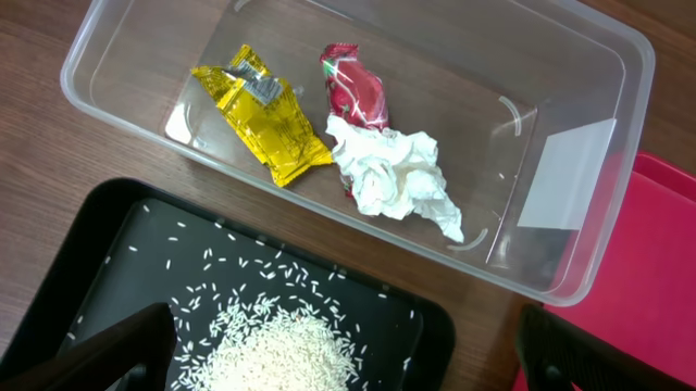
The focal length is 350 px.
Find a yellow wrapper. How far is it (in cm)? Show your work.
Location: (261, 114)
Opposite edges: (231, 65), (307, 170)
Size in pixels = √((307 − 231)² + (170 − 65)²) = 130 px
Actual size ≈ 9.3 cm
Distance from the camera = focal length × actual size / size in pixels = 350 × 9.3 / 130 = 25.0 cm
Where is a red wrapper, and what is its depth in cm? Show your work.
Location: (353, 86)
Opposite edges: (328, 93), (380, 81)
Size in pixels = √((380 − 328)² + (93 − 81)²) = 53 px
Actual size ≈ 4.0 cm
Distance from the camera = focal length × actual size / size in pixels = 350 × 4.0 / 53 = 26.4 cm
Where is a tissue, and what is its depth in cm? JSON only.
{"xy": [398, 178], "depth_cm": 24.9}
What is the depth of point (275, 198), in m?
0.286
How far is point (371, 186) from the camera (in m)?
0.250
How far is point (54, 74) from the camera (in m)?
0.276
